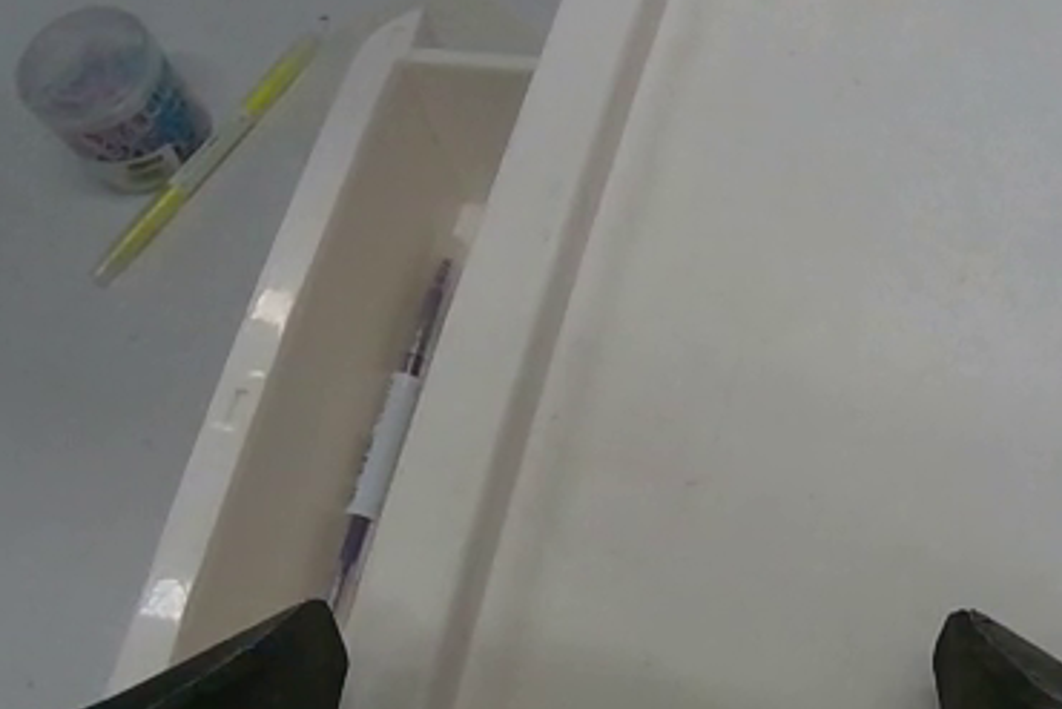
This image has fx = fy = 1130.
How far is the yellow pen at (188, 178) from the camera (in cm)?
52.7
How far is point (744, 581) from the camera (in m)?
0.162
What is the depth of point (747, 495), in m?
0.167
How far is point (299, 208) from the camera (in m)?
0.312
